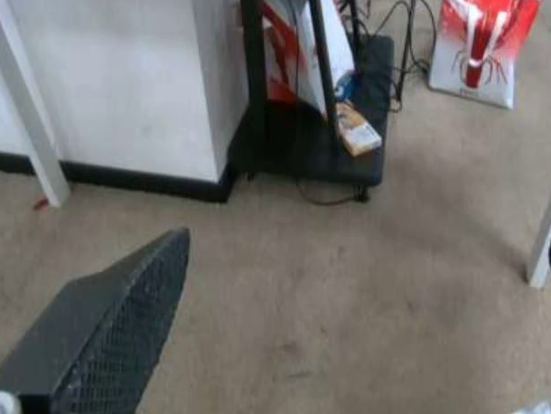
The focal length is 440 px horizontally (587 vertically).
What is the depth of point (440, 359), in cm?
87.5
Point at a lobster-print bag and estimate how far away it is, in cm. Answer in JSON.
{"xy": [490, 5], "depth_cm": 133.2}
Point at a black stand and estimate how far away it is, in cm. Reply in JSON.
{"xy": [282, 138], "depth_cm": 118.8}
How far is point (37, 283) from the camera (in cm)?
96.6
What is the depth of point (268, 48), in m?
1.192
